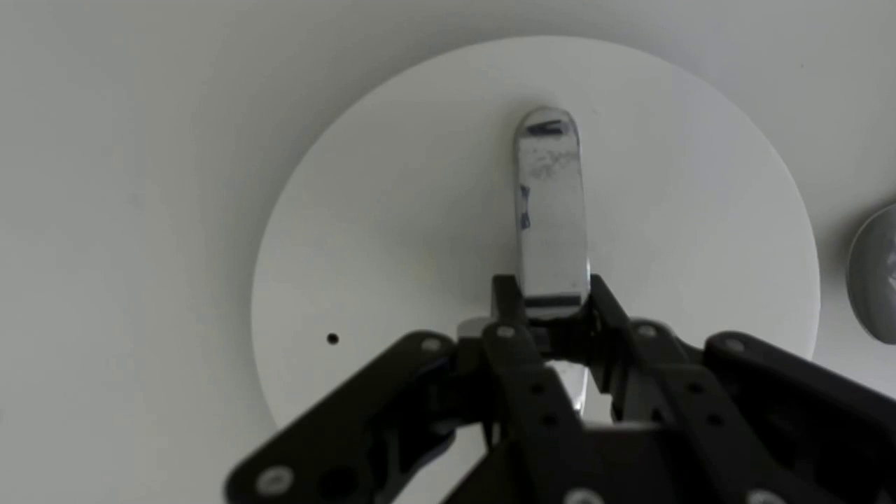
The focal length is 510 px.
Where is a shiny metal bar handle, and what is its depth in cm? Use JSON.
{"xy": [551, 209], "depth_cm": 16.6}
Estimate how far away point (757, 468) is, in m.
0.075
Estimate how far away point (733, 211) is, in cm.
18.3
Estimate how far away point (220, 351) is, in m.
0.203
